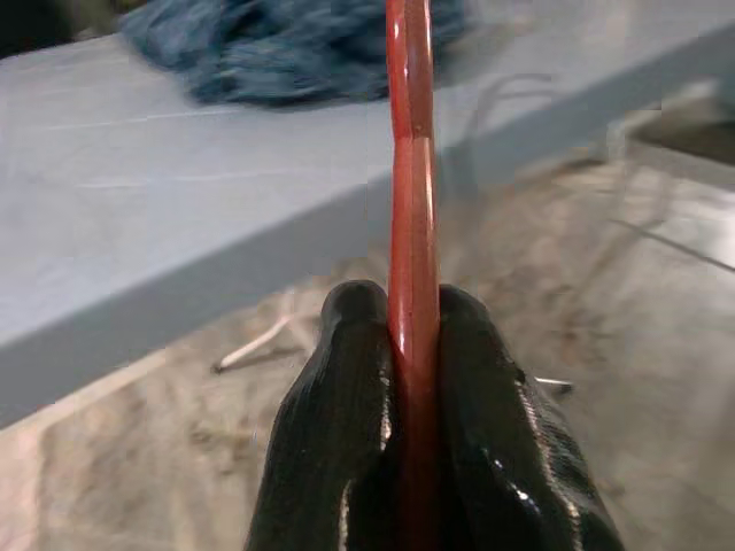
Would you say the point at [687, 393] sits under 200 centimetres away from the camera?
Yes
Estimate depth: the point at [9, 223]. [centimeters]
About 28.9 centimetres
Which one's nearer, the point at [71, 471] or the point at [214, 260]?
The point at [214, 260]
